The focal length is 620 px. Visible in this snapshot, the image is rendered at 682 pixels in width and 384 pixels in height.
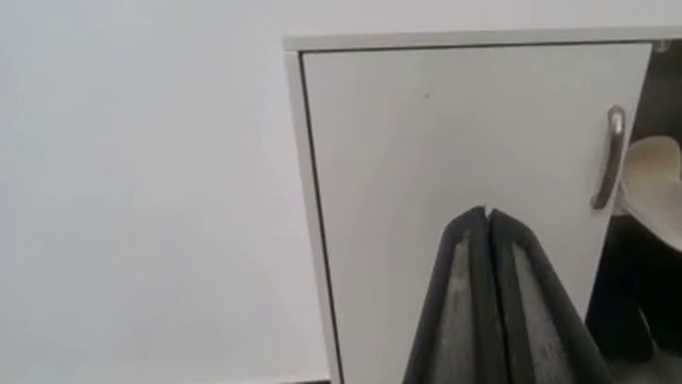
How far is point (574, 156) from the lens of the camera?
454 millimetres

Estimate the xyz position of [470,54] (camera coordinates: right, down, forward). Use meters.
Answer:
(0.084, -0.088, 0.405)

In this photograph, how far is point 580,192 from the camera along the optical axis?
1.550 ft

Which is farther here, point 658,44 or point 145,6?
point 145,6

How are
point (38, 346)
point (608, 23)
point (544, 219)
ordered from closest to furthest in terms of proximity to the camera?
1. point (608, 23)
2. point (544, 219)
3. point (38, 346)

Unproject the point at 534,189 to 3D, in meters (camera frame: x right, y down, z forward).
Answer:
(0.149, -0.003, 0.469)

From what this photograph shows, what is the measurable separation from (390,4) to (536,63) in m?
0.108

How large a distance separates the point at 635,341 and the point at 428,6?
1.573 ft

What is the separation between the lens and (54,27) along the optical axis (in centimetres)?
69.7

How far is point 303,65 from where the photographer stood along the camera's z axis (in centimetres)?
40.5

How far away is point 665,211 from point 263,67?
441mm

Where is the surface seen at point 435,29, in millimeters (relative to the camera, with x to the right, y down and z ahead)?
(61, -101, 400)

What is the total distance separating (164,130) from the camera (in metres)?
0.756

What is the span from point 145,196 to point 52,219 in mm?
121

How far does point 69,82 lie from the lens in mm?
729

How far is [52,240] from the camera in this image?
0.847 metres

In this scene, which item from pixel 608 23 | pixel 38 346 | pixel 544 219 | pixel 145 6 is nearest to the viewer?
pixel 608 23

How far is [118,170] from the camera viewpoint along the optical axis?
2.584 feet

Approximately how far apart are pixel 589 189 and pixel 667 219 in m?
0.121

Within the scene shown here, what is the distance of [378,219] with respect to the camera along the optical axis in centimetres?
47.6

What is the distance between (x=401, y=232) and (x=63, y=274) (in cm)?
57.2

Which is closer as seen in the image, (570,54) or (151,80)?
(570,54)

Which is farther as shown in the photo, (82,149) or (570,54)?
(82,149)
